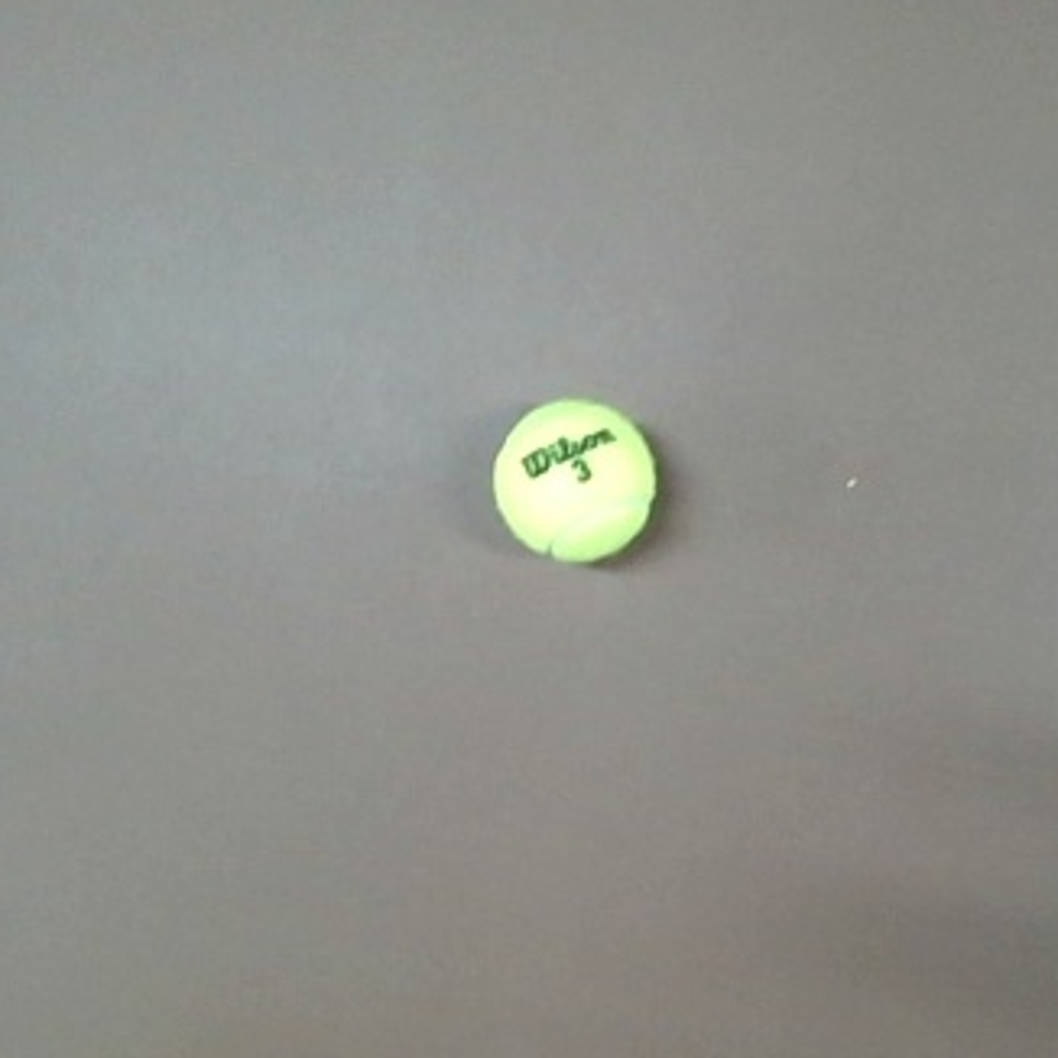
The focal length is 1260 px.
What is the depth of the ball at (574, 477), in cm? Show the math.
Real size ≈ 6.8 cm
Endpoints: (574, 400), (574, 563)
Size in the image = 563 − 400 = 163 px
Distance = focal length × real size / size in the image = 1260 × 6.8 / 163 = 52.6 cm
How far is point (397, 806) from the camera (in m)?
0.606
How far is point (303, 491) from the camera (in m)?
0.588
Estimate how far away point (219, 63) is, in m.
0.564
